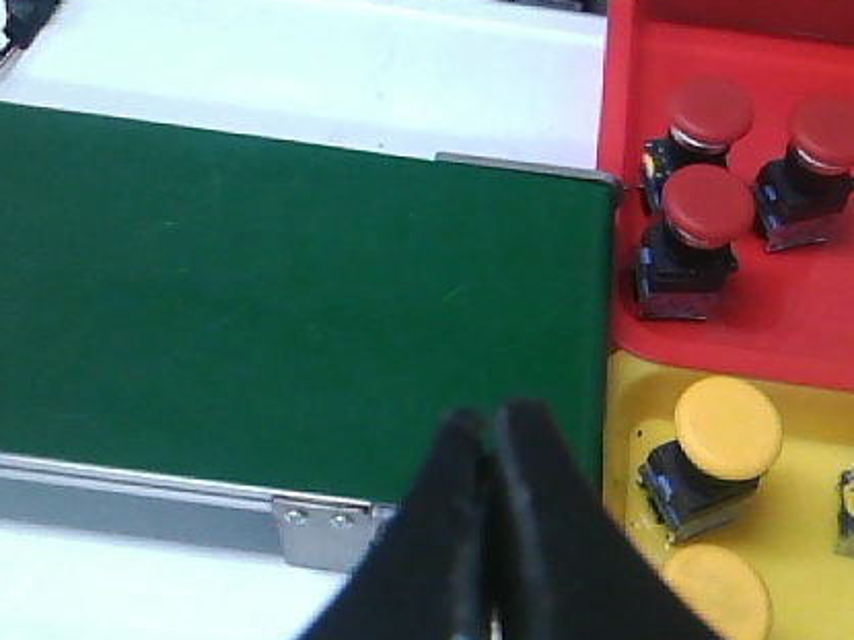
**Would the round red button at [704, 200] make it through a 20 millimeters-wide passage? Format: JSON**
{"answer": false}

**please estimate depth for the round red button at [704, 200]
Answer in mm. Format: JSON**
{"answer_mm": 407}

